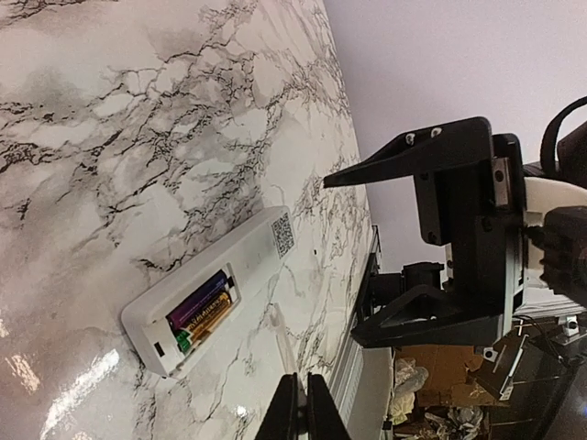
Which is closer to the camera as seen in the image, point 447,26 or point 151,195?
point 151,195

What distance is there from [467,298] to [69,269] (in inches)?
7.68

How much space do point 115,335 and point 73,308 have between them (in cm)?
2.3

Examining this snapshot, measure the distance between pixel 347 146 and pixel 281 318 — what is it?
1.262ft

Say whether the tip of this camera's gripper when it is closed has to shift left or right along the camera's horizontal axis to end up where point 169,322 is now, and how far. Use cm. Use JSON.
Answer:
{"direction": "left", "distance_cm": 5.5}

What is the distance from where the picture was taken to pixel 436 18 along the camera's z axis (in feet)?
1.711

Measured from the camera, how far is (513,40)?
0.479 m

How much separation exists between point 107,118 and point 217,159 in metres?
0.083

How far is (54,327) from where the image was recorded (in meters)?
0.083

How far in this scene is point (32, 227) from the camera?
8.0 cm

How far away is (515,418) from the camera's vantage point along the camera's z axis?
2.593 meters

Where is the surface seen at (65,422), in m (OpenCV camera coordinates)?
(-0.087, 0.073, 0.076)

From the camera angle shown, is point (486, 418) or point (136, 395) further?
point (486, 418)

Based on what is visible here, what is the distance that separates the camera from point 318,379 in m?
0.085

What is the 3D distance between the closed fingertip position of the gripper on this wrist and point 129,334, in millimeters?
75

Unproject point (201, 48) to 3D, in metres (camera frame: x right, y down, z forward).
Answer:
(-0.065, -0.118, 0.175)

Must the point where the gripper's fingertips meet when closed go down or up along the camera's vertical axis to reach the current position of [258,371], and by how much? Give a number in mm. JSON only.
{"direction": "down", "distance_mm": 52}

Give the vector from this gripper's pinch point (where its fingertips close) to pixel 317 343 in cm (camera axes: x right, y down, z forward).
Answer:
(1.9, 7.3, 22.6)

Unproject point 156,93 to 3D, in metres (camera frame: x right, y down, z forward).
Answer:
(-0.075, -0.070, 0.140)

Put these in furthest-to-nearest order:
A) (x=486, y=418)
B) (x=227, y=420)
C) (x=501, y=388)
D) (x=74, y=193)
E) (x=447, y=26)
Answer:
1. (x=486, y=418)
2. (x=501, y=388)
3. (x=447, y=26)
4. (x=227, y=420)
5. (x=74, y=193)

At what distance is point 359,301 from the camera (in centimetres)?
50.2

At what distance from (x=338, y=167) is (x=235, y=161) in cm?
28.7

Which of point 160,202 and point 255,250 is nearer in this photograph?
point 160,202

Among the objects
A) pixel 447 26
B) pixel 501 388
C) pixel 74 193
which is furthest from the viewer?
pixel 501 388

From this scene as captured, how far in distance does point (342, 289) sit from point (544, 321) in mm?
701

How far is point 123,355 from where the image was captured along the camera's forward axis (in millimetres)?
110

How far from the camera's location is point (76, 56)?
3.70 inches
